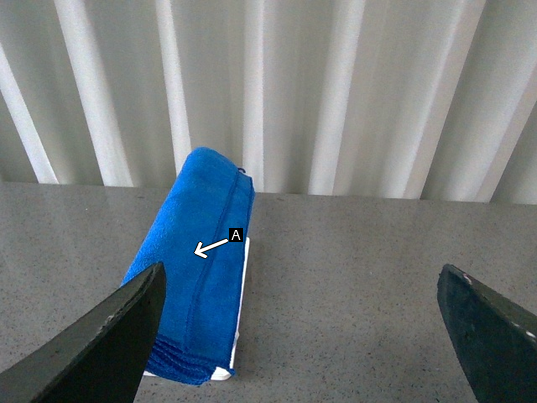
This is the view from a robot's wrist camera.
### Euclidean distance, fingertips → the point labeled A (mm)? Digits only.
239

